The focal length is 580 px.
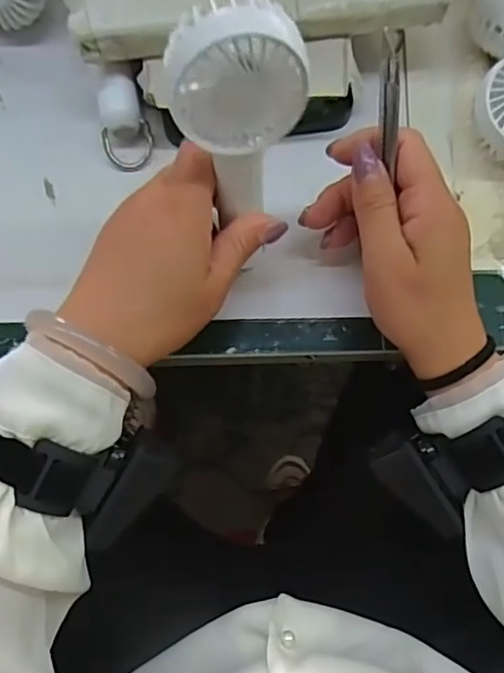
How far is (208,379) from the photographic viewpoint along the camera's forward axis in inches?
40.90

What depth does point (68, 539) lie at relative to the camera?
0.290 m

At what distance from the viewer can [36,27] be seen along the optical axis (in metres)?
0.420

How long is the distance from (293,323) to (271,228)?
6.4 centimetres

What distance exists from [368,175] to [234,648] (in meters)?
0.264

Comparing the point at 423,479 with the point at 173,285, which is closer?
the point at 173,285

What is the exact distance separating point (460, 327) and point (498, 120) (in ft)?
0.437

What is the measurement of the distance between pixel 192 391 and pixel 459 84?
72.6 cm

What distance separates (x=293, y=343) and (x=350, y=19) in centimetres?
18.2

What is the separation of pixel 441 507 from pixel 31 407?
0.232m

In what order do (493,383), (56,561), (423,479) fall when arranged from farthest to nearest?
(423,479)
(493,383)
(56,561)

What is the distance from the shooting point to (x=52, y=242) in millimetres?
378

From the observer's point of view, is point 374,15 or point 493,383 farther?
point 374,15

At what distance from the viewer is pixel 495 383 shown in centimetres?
30.0

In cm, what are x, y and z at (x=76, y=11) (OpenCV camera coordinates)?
(-9.5, -17.0, 35.9)

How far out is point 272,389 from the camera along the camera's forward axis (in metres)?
1.057

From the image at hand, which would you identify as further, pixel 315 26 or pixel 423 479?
pixel 315 26

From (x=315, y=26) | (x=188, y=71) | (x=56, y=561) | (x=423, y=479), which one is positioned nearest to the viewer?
(x=188, y=71)

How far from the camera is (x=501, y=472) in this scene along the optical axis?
0.994 ft

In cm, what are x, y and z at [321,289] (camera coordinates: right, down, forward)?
(4.3, -2.5, 37.0)

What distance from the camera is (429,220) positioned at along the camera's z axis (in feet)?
1.005

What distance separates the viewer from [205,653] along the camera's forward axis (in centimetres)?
30.5

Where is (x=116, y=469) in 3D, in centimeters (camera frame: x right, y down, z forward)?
(-7.2, 7.2, 30.4)
